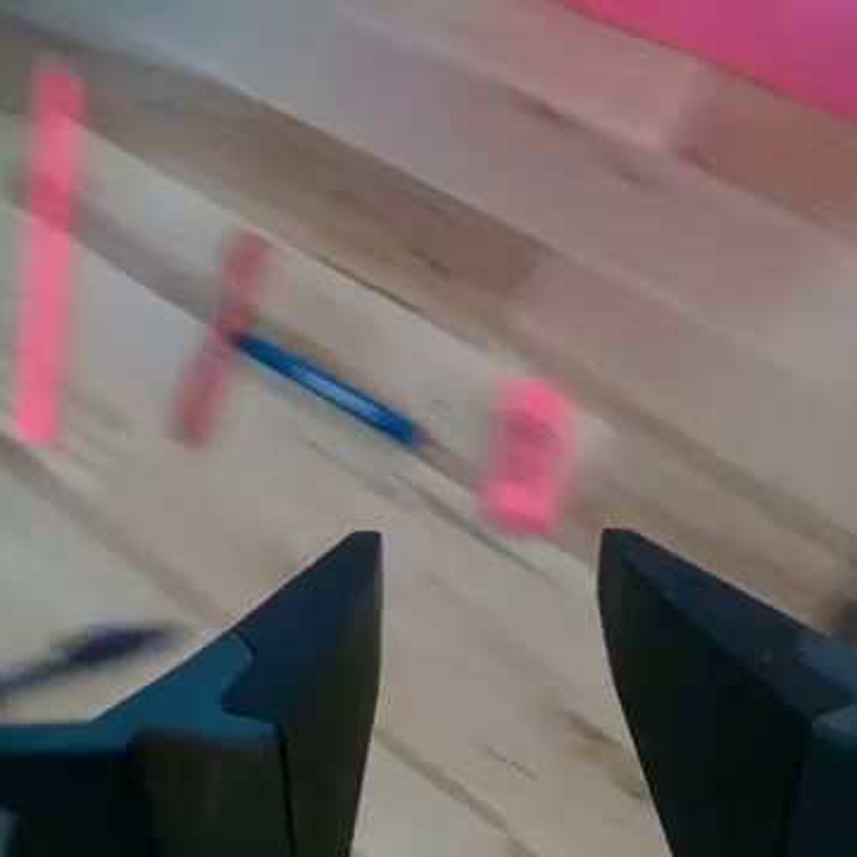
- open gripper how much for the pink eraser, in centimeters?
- 2.8 cm
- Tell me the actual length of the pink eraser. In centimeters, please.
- 5.3 cm
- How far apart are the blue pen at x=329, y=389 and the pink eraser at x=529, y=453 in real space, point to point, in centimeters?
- 7.8 cm
